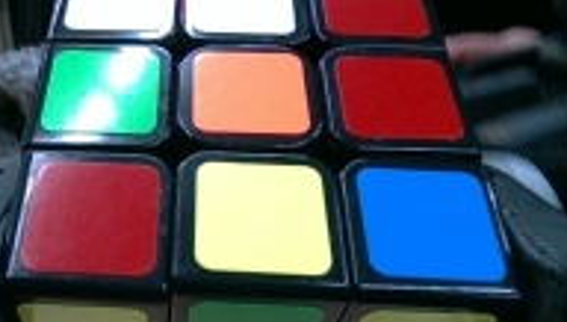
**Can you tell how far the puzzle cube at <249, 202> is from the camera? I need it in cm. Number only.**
7.8

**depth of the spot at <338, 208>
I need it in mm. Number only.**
78

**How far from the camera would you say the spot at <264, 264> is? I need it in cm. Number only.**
7.2

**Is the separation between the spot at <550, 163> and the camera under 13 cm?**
no

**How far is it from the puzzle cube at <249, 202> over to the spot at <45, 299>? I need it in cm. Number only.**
2.6

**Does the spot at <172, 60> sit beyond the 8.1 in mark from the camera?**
no

